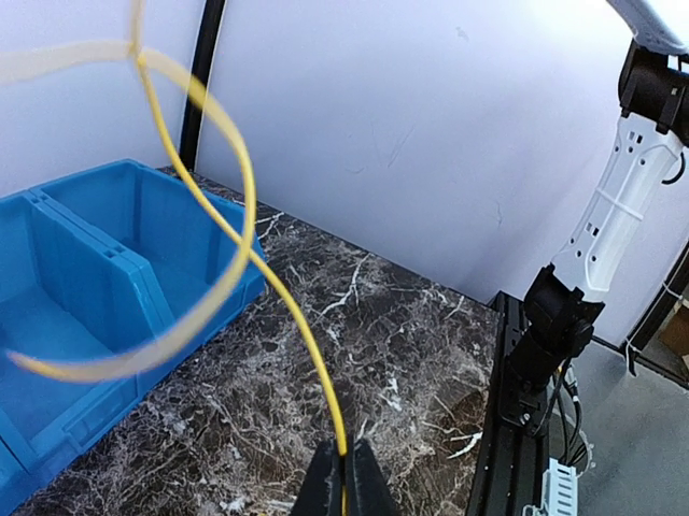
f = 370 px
Operator: For this image, determine the depth of point (x=13, y=256).
Robot: Approximately 11.4 inches.
Operator: Measure how much further back point (x=553, y=343) is relative to point (x=126, y=460).
Robot: by 5.1 inches
Operator: What's the z-distance of point (x=329, y=22) from the camera?
Robot: Roughly 22.4 inches from the viewpoint.
